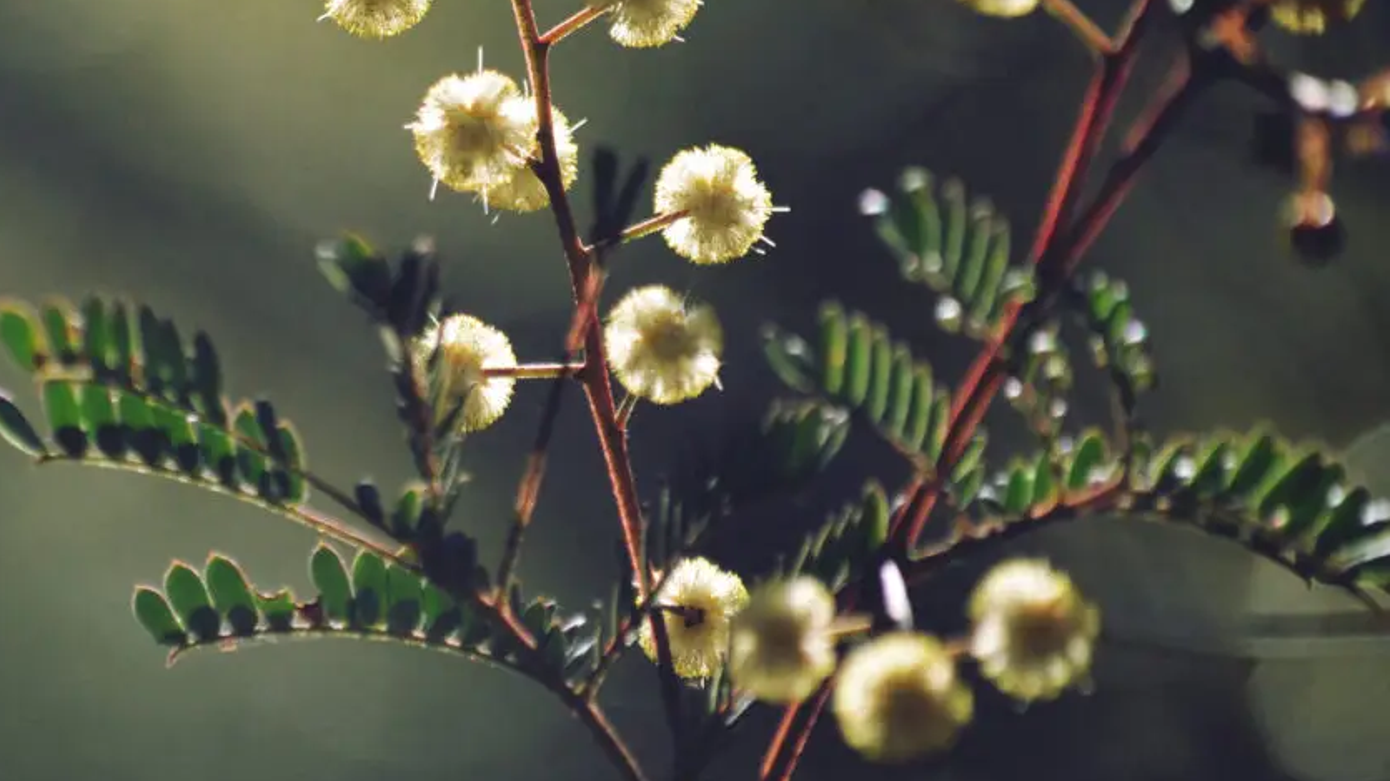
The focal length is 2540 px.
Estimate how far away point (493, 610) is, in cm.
13.1
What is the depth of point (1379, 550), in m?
0.13
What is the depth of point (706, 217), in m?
0.14
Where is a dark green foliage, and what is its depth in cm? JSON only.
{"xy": [365, 613], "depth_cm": 13.6}
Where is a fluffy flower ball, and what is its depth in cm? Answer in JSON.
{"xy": [1031, 630], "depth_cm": 11.6}
